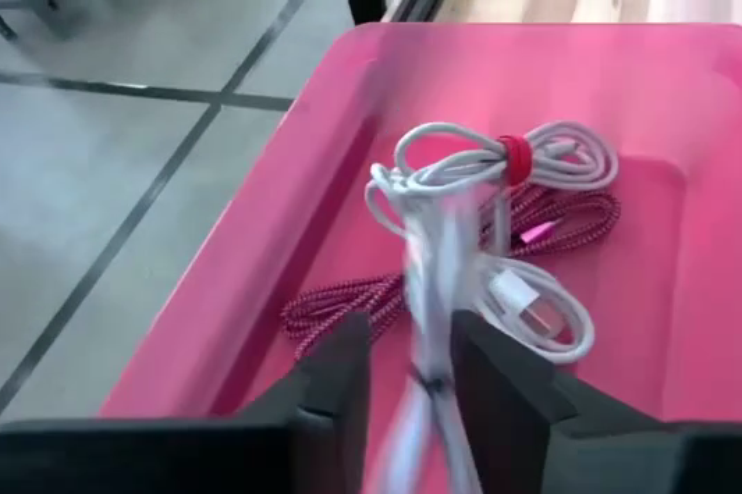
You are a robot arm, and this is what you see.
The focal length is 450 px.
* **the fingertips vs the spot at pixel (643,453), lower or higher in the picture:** higher
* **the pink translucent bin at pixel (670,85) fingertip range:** 16.7 cm
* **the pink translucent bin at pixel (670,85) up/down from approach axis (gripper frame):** up by 5.8 cm
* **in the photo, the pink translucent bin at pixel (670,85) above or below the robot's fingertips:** above
